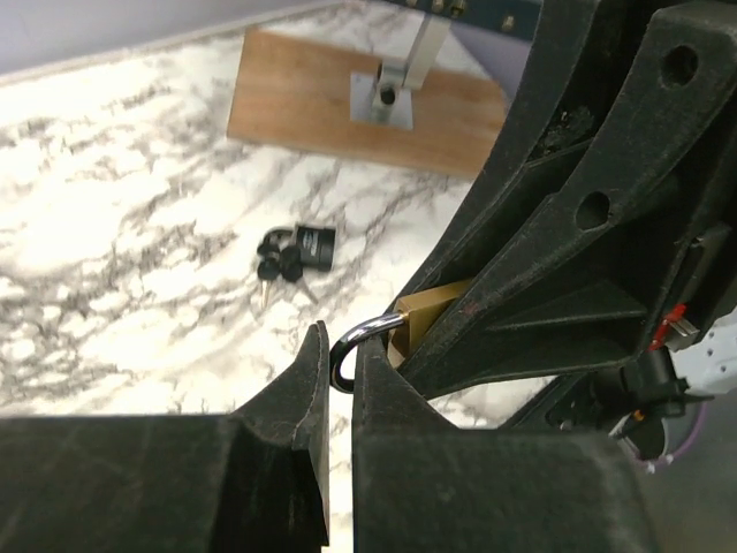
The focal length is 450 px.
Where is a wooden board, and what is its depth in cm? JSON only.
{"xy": [293, 85], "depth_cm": 67.8}
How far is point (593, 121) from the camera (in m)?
0.122
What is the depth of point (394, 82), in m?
0.655
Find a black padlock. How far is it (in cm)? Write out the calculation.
Position in the image: (316, 242)
Edge pixels: (312, 268), (315, 228)
Size in the image = sqrt((315 - 312)^2 + (268 - 228)^2) = 40 px
Actual size: about 5.2 cm
Distance = focal length * actual size / size in the image = 450 * 5.2 / 40 = 58.5 cm
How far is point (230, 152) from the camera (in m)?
0.617
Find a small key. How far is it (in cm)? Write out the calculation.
Position in the image: (267, 271)
Edge pixels: (268, 257), (268, 300)
Size in the image = 300 - 257 = 43 px
Actual size: about 5.2 cm
Distance = focal length * actual size / size in the image = 450 * 5.2 / 43 = 54.4 cm
